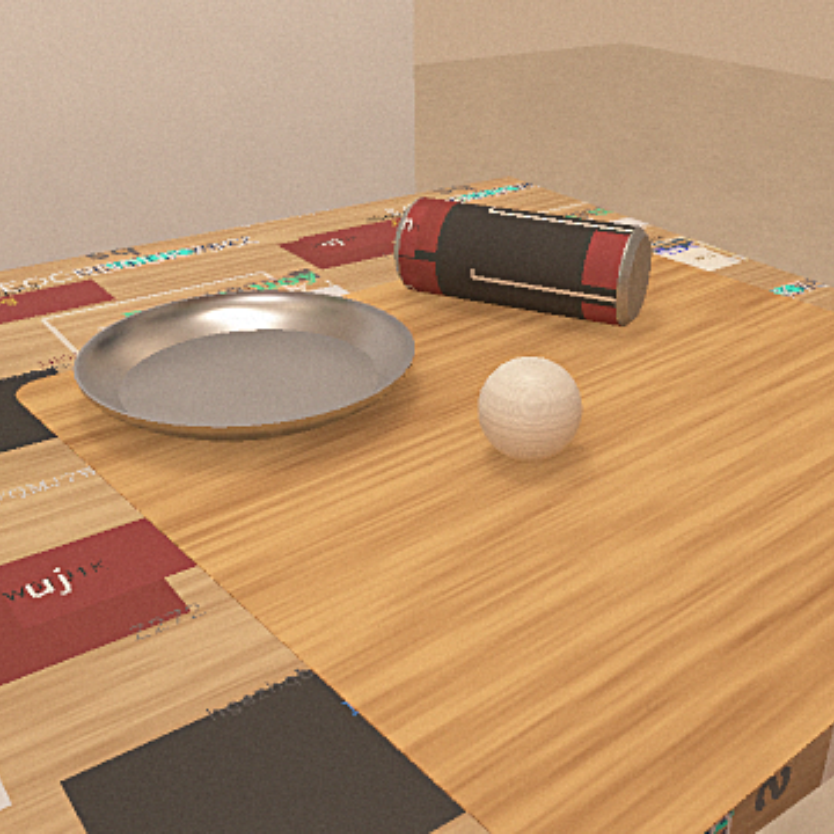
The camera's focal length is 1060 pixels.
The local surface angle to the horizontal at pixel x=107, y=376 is 32 degrees.
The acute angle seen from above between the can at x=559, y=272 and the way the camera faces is 63 degrees.
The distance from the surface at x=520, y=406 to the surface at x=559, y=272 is 15.5 centimetres.
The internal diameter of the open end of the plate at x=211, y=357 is 15.0 centimetres.
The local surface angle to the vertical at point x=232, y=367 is 90 degrees.
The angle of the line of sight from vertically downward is 63 degrees.
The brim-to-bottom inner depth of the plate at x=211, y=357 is 1.5 centimetres.
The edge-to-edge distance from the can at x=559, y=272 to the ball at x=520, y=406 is 11.0 centimetres.
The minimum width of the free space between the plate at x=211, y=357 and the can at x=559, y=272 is 5.0 centimetres.
